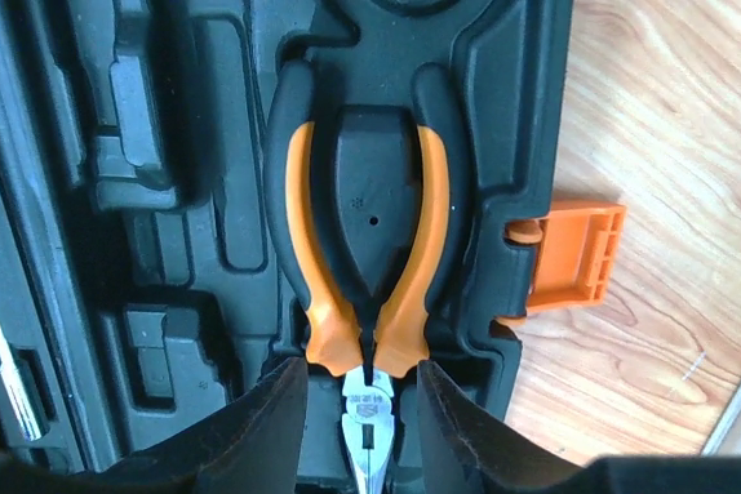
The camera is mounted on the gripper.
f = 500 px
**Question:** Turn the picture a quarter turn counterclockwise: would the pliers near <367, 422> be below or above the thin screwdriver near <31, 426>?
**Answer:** above

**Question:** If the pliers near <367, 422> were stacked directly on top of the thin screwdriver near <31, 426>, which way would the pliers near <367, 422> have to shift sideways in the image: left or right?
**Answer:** left

